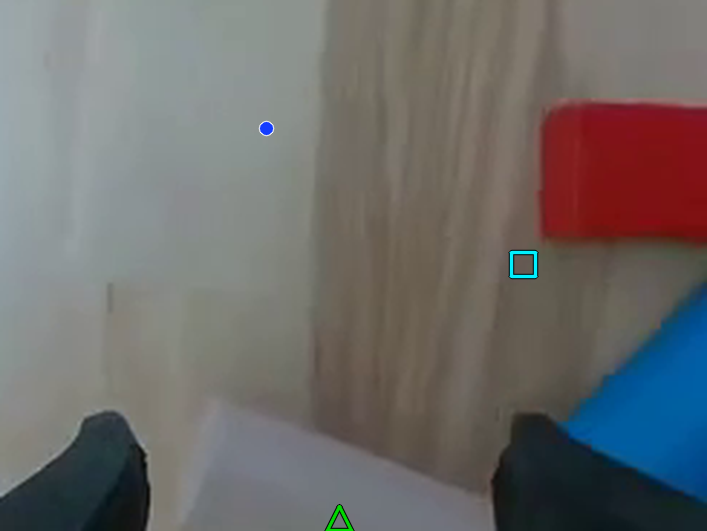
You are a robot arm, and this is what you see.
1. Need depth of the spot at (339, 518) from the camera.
Approximately 172 mm.
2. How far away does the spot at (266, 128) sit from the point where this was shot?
Approximately 178 mm.
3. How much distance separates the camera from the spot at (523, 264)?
Approximately 192 mm.
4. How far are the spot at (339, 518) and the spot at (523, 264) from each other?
Approximately 62 mm.
